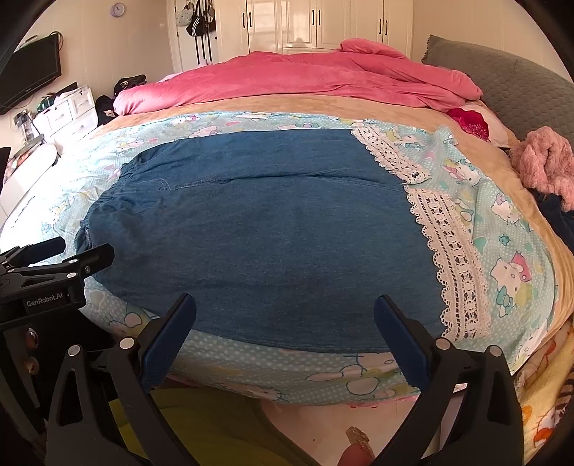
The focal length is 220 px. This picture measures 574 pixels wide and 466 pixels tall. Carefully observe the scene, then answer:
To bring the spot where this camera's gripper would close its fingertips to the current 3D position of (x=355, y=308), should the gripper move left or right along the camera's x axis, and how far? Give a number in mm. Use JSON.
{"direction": "right", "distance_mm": 55}

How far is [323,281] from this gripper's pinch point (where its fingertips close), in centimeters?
5.5

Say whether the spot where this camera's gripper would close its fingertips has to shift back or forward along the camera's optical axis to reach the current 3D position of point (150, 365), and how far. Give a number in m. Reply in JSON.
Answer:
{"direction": "back", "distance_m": 0.073}

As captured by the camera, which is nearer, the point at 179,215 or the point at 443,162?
the point at 179,215

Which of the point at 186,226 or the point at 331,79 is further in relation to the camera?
the point at 331,79

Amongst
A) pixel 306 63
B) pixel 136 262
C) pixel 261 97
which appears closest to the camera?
pixel 136 262

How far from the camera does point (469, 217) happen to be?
221 mm

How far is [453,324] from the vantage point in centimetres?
13.8

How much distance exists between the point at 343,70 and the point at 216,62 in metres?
2.864

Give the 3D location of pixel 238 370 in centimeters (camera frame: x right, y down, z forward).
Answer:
(-4.1, 12.0, 16.8)

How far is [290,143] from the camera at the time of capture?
359 mm

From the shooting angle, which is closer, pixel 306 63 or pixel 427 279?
pixel 427 279

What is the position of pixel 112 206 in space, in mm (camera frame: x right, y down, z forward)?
(-248, -43, 244)

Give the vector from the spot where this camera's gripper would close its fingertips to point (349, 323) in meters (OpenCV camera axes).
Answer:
(0.049, 0.032, 0.029)

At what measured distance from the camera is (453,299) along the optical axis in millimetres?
150

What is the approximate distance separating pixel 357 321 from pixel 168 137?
0.554 m

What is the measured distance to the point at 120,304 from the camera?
7.09 inches

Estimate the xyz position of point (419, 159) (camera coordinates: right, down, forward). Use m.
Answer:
(0.248, -0.142, 0.334)

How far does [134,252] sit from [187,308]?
6.13 inches

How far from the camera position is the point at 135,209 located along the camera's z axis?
245 mm

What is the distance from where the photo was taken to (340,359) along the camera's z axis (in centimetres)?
15.7

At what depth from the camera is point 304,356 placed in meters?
0.159

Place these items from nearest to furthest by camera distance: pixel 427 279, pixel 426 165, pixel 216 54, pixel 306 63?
pixel 427 279 < pixel 426 165 < pixel 306 63 < pixel 216 54

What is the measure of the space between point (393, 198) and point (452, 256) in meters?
0.100

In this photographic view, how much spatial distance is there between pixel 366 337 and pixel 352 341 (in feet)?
0.039

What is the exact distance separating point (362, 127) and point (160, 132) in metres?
0.520

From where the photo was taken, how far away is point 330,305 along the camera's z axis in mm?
165
